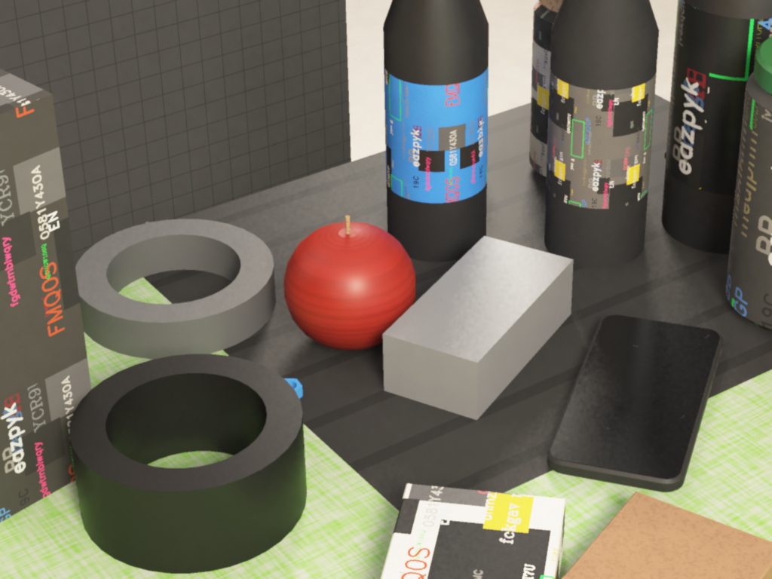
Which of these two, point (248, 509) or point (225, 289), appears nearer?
point (248, 509)

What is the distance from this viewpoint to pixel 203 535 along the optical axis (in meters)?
0.79

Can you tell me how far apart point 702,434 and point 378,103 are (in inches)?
98.55

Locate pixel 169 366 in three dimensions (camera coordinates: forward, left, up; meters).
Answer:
(0.854, 0.107, -0.038)

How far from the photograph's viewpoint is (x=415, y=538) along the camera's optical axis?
0.77m

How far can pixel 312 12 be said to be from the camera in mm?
1493

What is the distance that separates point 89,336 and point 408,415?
7.63 inches

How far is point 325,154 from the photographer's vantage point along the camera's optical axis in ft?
5.15

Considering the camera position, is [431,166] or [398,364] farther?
[431,166]

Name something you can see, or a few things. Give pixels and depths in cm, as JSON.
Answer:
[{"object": "phone", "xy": [637, 404], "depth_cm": 88.7}, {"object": "block", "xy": [477, 326], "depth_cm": 90.1}]

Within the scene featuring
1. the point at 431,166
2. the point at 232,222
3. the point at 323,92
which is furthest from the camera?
the point at 323,92

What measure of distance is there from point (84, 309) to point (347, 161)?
0.66 m

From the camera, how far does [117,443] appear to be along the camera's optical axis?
83.8 centimetres

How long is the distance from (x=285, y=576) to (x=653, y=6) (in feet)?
10.11

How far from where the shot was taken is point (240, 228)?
1.02m

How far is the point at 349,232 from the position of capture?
0.92 meters

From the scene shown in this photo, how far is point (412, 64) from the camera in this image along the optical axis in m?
0.96

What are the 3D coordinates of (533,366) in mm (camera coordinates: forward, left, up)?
(932, -79, -41)
